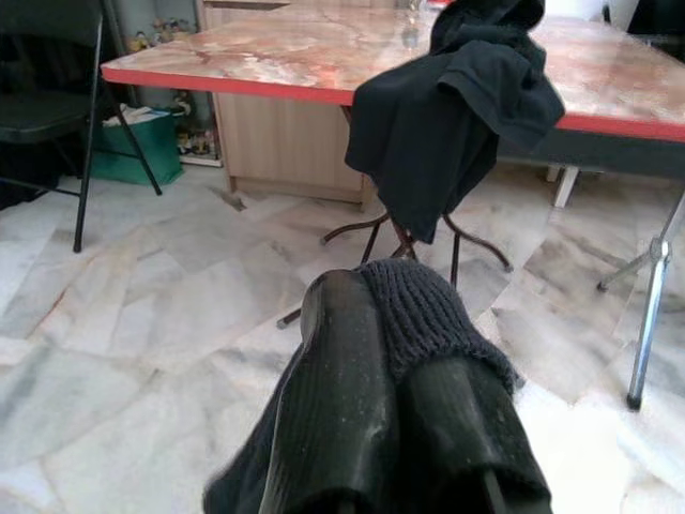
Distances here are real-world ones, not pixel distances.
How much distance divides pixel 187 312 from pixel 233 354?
8.26 inches

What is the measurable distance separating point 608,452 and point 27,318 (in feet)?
4.677

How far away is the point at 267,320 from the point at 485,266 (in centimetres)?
71.7

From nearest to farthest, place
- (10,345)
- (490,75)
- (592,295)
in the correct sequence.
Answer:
(490,75)
(10,345)
(592,295)

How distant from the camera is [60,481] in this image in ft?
2.710

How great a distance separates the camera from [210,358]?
3.486 feet

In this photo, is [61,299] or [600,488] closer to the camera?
[600,488]

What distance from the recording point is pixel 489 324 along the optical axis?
3.901ft

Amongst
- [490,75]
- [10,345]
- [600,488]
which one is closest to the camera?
[490,75]

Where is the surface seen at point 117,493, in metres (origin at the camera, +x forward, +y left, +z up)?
(0.812, 0.428, -0.441)

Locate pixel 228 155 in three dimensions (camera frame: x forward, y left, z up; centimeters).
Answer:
(163.4, 44.0, 38.6)

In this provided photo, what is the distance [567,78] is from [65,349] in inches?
46.95

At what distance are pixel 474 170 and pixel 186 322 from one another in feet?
2.951

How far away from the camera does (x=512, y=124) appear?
467mm

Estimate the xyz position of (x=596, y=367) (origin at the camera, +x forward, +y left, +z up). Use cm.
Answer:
(108.5, -63.2, -27.5)

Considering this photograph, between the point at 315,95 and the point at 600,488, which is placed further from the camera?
the point at 600,488

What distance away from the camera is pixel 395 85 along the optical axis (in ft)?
1.688

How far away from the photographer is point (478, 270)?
4.547ft

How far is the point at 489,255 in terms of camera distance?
1454mm

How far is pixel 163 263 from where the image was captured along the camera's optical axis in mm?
1338

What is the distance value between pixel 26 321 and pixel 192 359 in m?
0.467

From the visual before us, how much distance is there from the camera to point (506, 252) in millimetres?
1471
